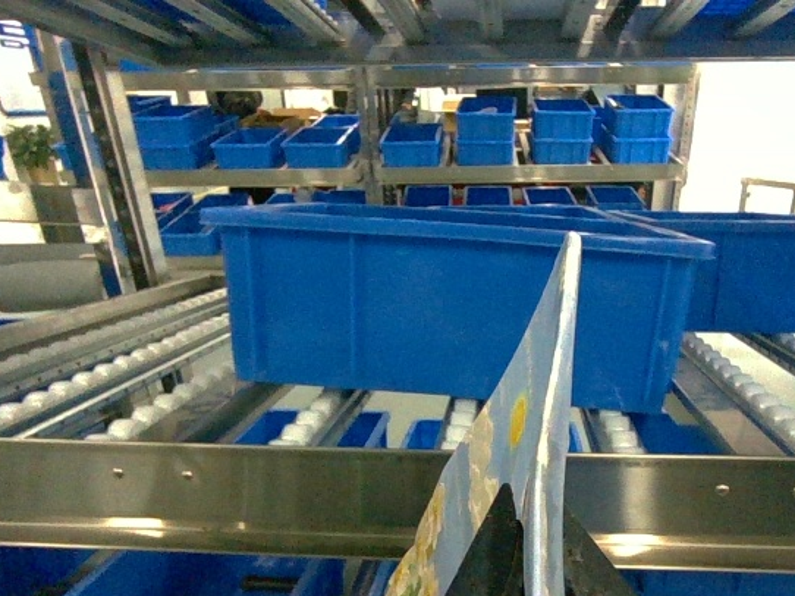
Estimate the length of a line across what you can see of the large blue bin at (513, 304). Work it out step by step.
Physical span ≈ 43.6 cm
Opposite edges: (228, 282), (684, 318)
Apparent span = sqrt((684 - 228)^2 + (318 - 282)^2) = 457 px
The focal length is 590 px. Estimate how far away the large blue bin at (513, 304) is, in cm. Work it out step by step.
Depth = focal length * physical span / apparent span = 590 * 43.6 / 457 = 56.3 cm
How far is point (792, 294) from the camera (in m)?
0.846
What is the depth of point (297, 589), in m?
0.918
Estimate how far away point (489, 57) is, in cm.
106.7
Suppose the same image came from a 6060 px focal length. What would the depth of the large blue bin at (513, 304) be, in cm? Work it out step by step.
Depth = focal length * physical span / apparent span = 6060 * 43.6 / 457 = 578.2 cm
